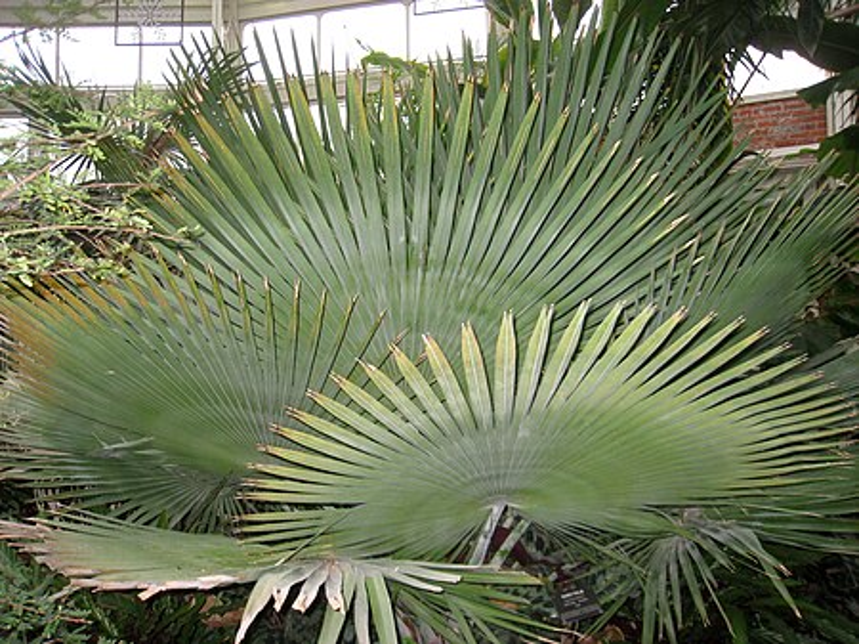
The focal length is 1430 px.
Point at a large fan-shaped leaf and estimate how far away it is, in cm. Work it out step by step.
Location: (544, 438)
Edges: (252, 484), (837, 398)
Size in the image = sqrt((837 - 252)**2 + (484 - 398)**2) = 591 px
Real size ~ 130.0 cm
Depth = focal length * real size / size in the image = 1430 * 130.0 / 591 = 314.6 cm
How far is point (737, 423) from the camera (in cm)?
312.8
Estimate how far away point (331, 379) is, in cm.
338.9
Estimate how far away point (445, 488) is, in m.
3.194
